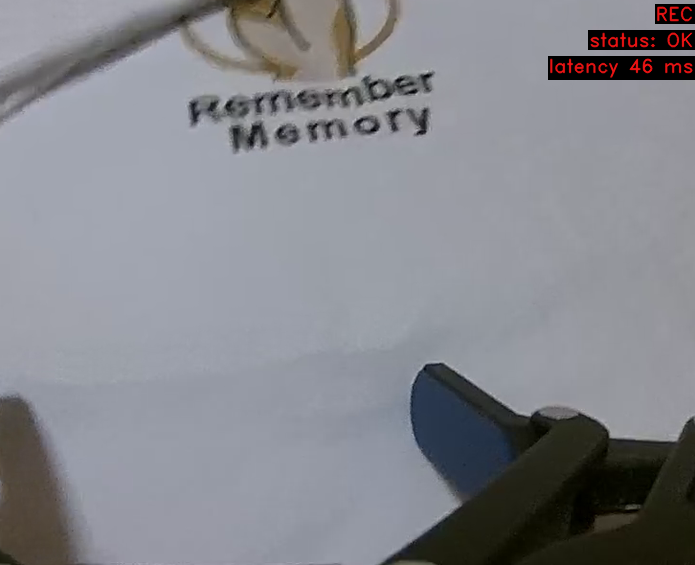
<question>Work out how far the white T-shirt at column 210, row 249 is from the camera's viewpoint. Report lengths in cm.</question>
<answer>I'd estimate 17.8 centimetres.</answer>
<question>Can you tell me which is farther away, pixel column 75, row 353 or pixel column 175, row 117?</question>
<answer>I'd go with pixel column 175, row 117.</answer>
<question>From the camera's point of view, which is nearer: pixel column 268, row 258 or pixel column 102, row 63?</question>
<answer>Pixel column 268, row 258 is the nearer one.</answer>
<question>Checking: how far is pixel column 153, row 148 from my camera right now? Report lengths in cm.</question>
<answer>It's roughly 19.7 centimetres from the lens.</answer>
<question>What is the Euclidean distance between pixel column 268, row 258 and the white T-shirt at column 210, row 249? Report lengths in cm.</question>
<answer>They're about 1.5 centimetres apart.</answer>
